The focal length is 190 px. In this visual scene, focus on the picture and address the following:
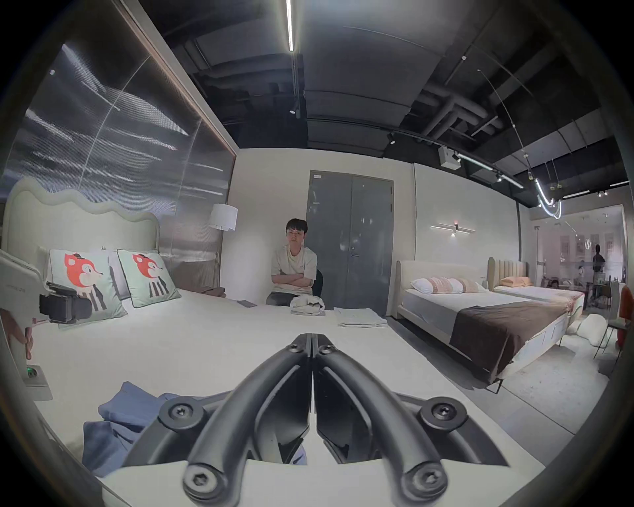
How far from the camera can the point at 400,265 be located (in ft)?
8.994

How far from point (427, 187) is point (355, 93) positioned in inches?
85.17

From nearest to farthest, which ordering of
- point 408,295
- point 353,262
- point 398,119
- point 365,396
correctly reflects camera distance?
point 365,396 → point 398,119 → point 408,295 → point 353,262

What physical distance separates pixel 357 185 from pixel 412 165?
1225 mm

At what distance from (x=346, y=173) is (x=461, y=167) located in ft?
8.887

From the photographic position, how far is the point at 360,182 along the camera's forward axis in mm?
2929

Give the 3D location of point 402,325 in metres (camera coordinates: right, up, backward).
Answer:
(1.220, -1.014, -2.382)

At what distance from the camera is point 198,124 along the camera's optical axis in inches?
65.95

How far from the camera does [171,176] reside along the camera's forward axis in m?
1.481

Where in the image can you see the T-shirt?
[126,412]

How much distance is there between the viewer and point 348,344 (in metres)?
0.755

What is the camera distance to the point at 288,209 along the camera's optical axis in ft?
9.432

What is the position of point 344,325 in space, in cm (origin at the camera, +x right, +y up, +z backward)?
(15.1, -39.2, -98.6)

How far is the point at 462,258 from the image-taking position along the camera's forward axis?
289.6cm

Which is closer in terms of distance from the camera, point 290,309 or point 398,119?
point 290,309

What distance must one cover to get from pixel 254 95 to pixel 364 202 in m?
2.773

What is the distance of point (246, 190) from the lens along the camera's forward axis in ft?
9.395

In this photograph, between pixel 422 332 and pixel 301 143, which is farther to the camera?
pixel 301 143
